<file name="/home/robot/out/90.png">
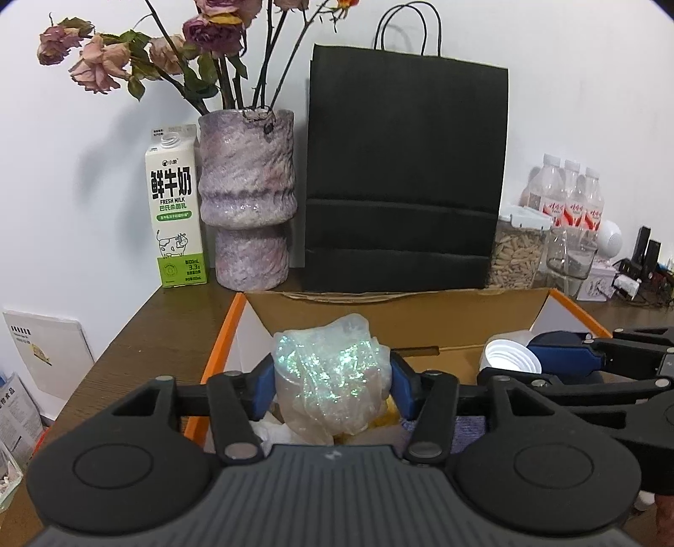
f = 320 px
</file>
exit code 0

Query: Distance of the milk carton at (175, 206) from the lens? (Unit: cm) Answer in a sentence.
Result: The estimated depth of the milk carton at (175, 206) from the camera is 39.1 centimeters.
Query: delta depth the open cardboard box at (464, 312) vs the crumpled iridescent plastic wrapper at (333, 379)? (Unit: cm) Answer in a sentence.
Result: The front-to-back separation from the crumpled iridescent plastic wrapper at (333, 379) back to the open cardboard box at (464, 312) is 17.7 centimeters.
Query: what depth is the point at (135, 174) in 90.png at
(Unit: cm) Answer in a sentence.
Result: The point at (135, 174) in 90.png has a depth from the camera of 46.1 centimeters.
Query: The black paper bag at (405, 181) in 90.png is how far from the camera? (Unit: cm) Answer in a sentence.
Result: Relative to the camera, the black paper bag at (405, 181) in 90.png sits at a depth of 37.5 centimeters.
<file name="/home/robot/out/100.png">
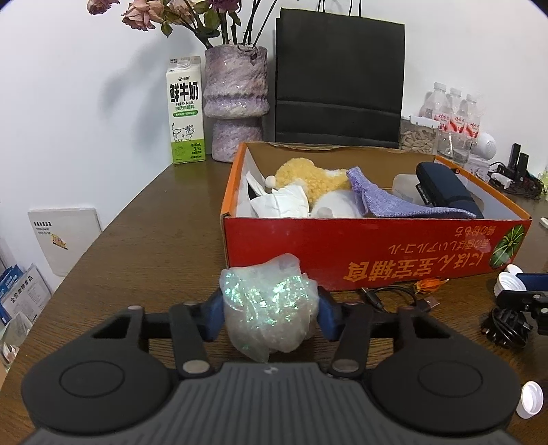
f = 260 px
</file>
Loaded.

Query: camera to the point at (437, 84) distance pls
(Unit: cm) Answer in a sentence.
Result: The point at (437, 84) appears at a camera distance of 46.5 centimeters.
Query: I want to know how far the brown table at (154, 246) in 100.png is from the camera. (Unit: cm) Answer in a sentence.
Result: The range from the camera to the brown table at (154, 246) in 100.png is 25.9 centimeters.
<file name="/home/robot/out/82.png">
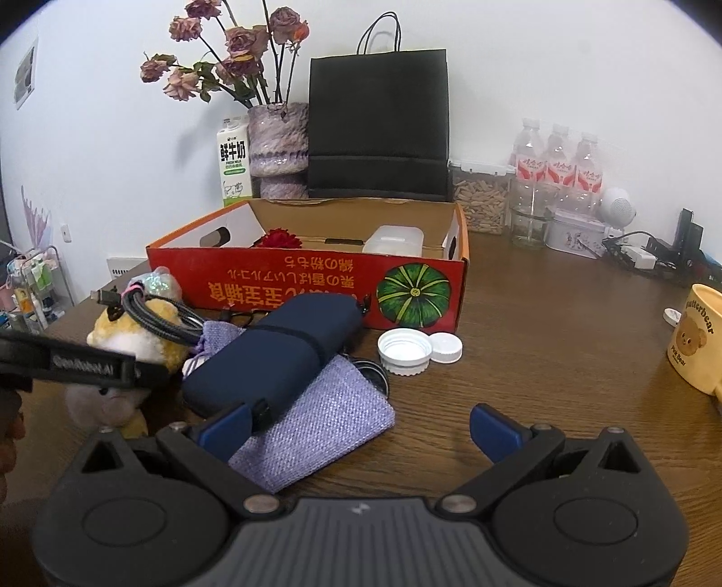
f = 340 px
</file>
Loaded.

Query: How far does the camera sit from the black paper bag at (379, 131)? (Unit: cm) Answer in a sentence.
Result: The depth of the black paper bag at (379, 131) is 51.8 centimeters.
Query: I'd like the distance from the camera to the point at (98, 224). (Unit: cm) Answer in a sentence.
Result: The point at (98, 224) sits 100.2 centimeters from the camera.
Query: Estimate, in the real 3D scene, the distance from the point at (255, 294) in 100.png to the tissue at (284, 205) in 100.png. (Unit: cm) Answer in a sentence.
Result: The distance of the point at (255, 294) in 100.png from the tissue at (284, 205) in 100.png is about 13.0 centimeters.
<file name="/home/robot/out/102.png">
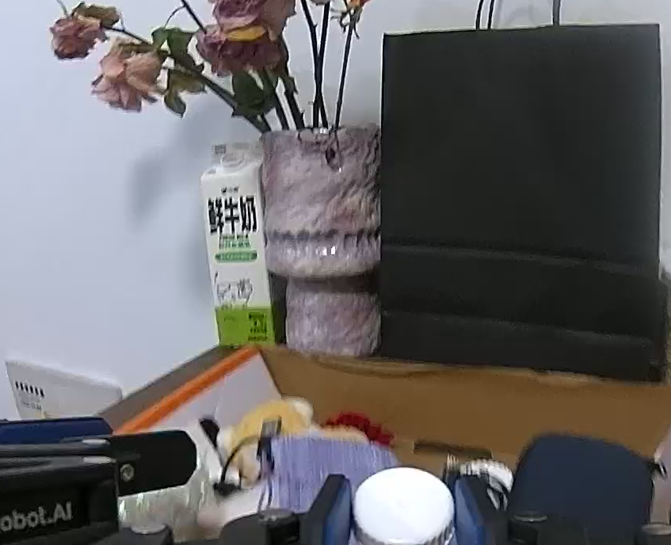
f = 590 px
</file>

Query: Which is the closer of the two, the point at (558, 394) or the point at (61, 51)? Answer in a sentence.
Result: Depth-wise, of the point at (558, 394) and the point at (61, 51), the nearer is the point at (558, 394).
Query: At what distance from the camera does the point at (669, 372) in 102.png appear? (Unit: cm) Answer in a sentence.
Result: The point at (669, 372) in 102.png appears at a camera distance of 45.7 centimeters.
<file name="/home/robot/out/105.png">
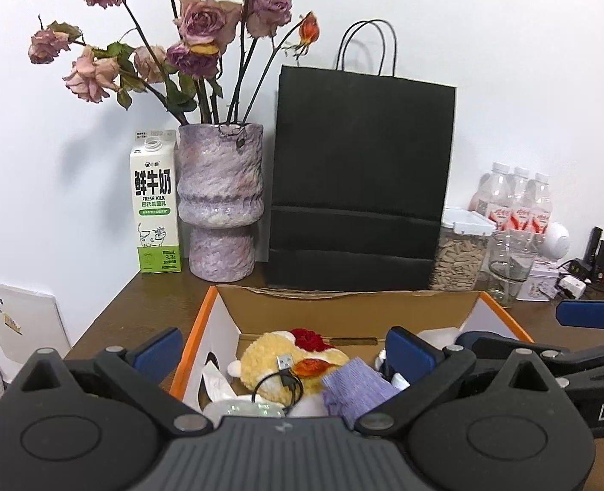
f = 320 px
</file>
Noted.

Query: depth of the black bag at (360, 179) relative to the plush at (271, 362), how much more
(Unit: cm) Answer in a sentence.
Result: The depth gap between the plush at (271, 362) and the farther black bag at (360, 179) is 19.0 centimeters.
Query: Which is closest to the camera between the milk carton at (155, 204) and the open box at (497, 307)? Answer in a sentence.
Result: In this photo, of the milk carton at (155, 204) and the open box at (497, 307), the one closer to the camera is the open box.
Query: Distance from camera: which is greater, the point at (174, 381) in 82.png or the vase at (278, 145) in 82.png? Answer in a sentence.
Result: Comparing the vase at (278, 145) in 82.png and the point at (174, 381) in 82.png, the more distant object is the vase at (278, 145) in 82.png.
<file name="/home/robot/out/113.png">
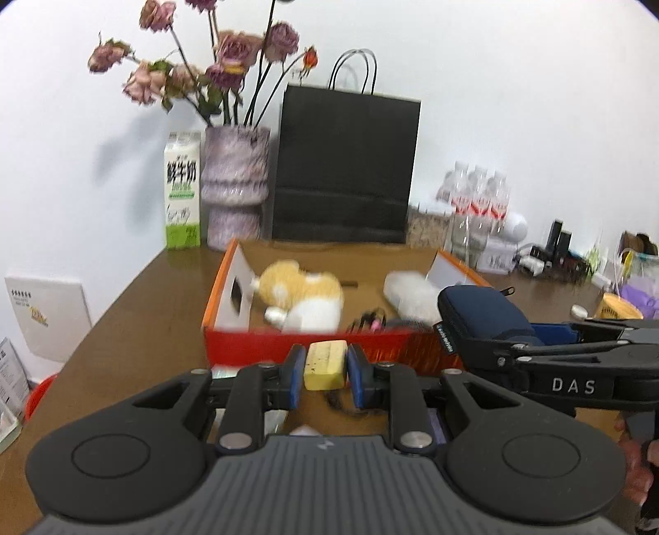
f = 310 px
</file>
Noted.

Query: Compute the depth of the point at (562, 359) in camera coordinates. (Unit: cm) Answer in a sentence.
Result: The image puts the point at (562, 359) at a depth of 11.5 centimeters.
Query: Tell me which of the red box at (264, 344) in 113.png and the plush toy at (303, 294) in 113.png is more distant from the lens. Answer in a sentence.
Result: In terms of distance to the camera, between the red box at (264, 344) in 113.png and the plush toy at (303, 294) in 113.png the larger belongs to the plush toy.
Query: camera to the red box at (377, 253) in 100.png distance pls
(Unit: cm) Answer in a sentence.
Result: The red box at (377, 253) in 100.png is at a depth of 17.9 centimeters.
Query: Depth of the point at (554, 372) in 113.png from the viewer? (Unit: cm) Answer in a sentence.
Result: The camera sees the point at (554, 372) in 113.png at a depth of 11.2 centimeters.
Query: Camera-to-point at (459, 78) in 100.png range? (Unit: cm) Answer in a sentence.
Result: The camera sees the point at (459, 78) in 100.png at a depth of 47.5 centimeters.
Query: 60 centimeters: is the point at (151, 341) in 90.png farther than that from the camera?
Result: Nope
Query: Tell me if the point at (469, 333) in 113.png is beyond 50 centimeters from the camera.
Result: Nope
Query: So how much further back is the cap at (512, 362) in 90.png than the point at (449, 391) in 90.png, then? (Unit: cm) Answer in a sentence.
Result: The depth of the cap at (512, 362) in 90.png minus the depth of the point at (449, 391) in 90.png comes out to 8.0 centimeters.
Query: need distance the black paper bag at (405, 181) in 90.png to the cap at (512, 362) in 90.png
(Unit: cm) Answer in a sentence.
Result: Measured in 3D, the distance from the black paper bag at (405, 181) in 90.png to the cap at (512, 362) in 90.png is 27.3 centimeters.
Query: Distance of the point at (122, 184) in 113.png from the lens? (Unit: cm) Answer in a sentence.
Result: The camera sees the point at (122, 184) in 113.png at a depth of 60.9 centimeters.
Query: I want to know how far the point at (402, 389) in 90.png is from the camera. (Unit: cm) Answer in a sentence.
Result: The estimated depth of the point at (402, 389) in 90.png from the camera is 11.0 centimeters.
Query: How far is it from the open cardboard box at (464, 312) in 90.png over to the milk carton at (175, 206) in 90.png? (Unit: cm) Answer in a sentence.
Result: The straight-line distance between the open cardboard box at (464, 312) in 90.png and the milk carton at (175, 206) in 90.png is 38.9 centimeters.
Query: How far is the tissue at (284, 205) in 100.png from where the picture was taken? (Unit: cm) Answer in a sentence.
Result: The range from the camera to the tissue at (284, 205) in 100.png is 24.3 centimeters.
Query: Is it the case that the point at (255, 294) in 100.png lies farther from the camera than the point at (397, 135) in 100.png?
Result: Nope
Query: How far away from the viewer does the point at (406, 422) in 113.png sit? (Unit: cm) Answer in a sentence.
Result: Along the camera's viewing axis, the point at (406, 422) in 113.png is 6.7 centimeters out.
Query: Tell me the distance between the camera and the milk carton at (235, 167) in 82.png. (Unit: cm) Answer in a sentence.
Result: The camera sees the milk carton at (235, 167) in 82.png at a depth of 63.8 centimeters.
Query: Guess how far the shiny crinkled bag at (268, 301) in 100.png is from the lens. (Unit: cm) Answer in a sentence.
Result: The distance from the camera to the shiny crinkled bag at (268, 301) in 100.png comes out to 12.5 centimeters.
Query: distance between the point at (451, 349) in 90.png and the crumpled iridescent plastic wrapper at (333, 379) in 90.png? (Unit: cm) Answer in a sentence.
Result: The estimated distance from the crumpled iridescent plastic wrapper at (333, 379) in 90.png to the point at (451, 349) in 90.png is 23.4 centimeters.
